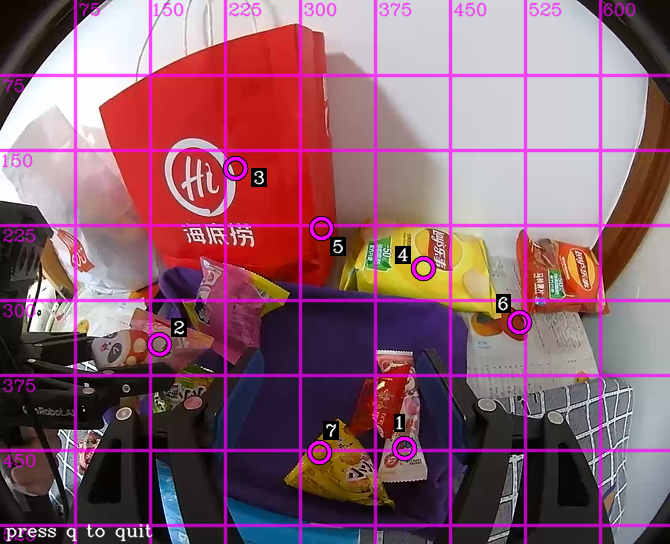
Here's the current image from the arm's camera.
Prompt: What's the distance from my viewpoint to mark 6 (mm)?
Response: About 265 mm from the camera.

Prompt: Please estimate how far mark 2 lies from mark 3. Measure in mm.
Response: Straight line: 148 mm.

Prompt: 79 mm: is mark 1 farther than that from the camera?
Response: Yes

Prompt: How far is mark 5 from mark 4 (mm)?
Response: That's roughly 116 mm.

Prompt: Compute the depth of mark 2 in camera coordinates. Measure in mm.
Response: Roughly 136 mm from the viewpoint.

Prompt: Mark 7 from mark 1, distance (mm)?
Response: About 63 mm.

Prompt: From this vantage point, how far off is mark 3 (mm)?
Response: About 186 mm.

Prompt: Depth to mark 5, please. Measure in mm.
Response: Estimated at 245 mm.

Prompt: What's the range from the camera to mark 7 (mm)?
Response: Roughly 164 mm from the viewpoint.

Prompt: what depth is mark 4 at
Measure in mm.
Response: The camera is 269 mm from mark 4.

